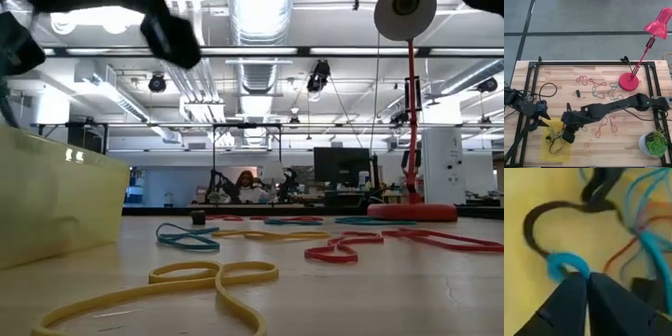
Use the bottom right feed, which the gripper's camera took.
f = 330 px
**Along the viewing direction, how far away is the spot at pixel (668, 188)? In centimetres, please. A rough figure will do.**
28cm.

**Range to the spot at pixel (577, 204)? In centimetres, please. A rough figure will do.**
It's 31cm away.

**Depth estimate for the spot at pixel (511, 307), please. In centimetres, please. A rough figure will do.**
The spot at pixel (511, 307) sits about 32cm away.

**The spot at pixel (526, 190) and the spot at pixel (616, 219): which one is nearer to the camera?**
Closer: the spot at pixel (616, 219)

**the depth at the spot at pixel (563, 216)? In centimetres, please. A rough figure will do.**
Approximately 32cm.

**Between the spot at pixel (526, 190) and the spot at pixel (668, 188), how far is it? In centimetres, please. A rough figure will do.**
About 15cm.

**The spot at pixel (616, 219) from the spot at pixel (511, 307), distance? In centimetres, please. A rough figure will do.**
roughly 13cm

